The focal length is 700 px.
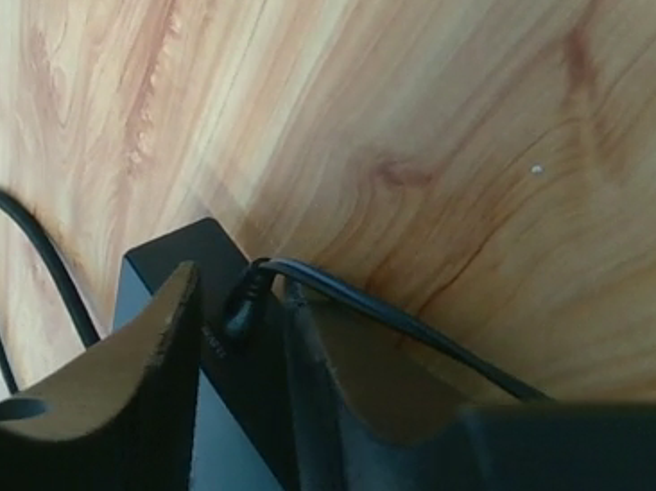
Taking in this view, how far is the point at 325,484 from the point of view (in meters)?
0.094

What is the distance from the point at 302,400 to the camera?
0.411 feet

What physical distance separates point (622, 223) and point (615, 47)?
0.87 inches

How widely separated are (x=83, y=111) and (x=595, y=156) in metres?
0.165

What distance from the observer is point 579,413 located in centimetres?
3.6

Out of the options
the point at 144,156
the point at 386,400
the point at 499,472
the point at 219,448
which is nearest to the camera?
the point at 499,472

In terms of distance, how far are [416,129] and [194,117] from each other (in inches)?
2.69

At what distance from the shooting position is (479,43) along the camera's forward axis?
95 millimetres

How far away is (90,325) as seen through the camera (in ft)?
0.875

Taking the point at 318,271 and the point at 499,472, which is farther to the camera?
the point at 318,271

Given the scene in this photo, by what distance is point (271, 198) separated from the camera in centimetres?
14.8

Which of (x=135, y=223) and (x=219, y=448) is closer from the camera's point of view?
(x=219, y=448)

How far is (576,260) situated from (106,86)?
14.1 centimetres

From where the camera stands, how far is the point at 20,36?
0.747 ft

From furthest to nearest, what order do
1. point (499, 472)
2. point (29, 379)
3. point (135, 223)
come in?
point (29, 379) → point (135, 223) → point (499, 472)

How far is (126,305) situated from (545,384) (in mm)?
98

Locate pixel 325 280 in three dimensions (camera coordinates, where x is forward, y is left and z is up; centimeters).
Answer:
(13.0, 0.1, -0.6)

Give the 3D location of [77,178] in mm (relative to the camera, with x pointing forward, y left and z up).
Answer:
(233, 87, 23)

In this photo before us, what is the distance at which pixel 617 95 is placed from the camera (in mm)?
84

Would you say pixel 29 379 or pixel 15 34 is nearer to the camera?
pixel 15 34

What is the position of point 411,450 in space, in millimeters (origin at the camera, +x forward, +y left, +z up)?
(45, -5, -13)

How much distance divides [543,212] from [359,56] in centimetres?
3.8

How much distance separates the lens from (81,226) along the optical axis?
24.8 centimetres
